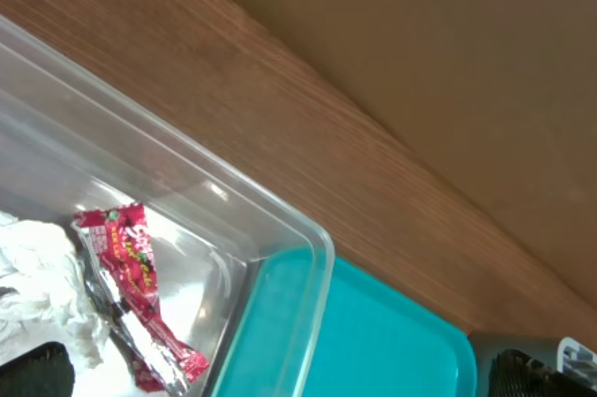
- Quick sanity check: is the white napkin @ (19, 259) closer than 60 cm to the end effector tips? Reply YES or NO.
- YES
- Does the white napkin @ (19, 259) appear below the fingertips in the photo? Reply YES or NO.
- NO
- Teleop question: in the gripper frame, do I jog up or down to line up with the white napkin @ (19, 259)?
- down
